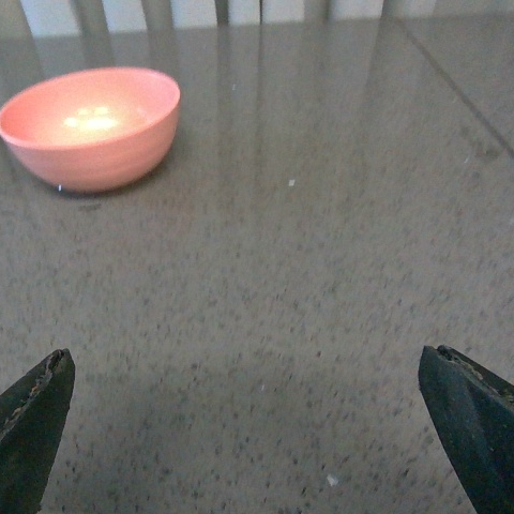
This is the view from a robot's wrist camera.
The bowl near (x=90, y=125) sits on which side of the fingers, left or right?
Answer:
Looks like left.
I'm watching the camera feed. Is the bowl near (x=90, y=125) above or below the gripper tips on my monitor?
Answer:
The bowl near (x=90, y=125) appears above the gripper tips in the photo.
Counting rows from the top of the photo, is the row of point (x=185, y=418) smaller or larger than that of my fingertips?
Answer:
The row number is larger for point (x=185, y=418).
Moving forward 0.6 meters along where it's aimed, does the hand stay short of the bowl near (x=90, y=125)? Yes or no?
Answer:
no
